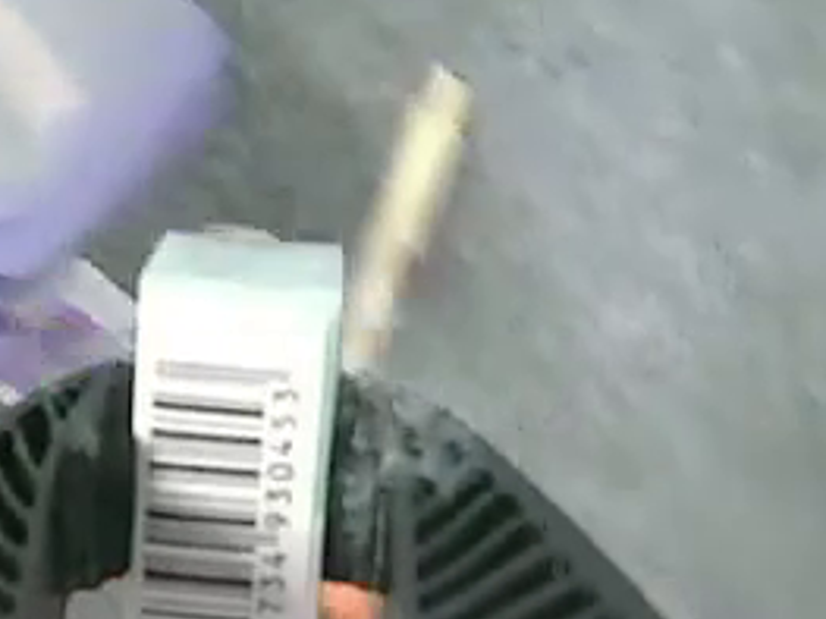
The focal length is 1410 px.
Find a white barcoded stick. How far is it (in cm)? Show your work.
Position in the image: (230, 608)
Edges: (126, 581), (314, 590)
Apparent span = √((314 − 126)² + (590 − 581)²) = 188 px
Actual span ≈ 1.6 cm
Depth = focal length × actual span ÷ apparent span = 1410 × 1.6 ÷ 188 = 12.0 cm
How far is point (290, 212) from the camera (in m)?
0.351
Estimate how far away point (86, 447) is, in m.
0.115
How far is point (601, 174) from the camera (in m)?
0.349
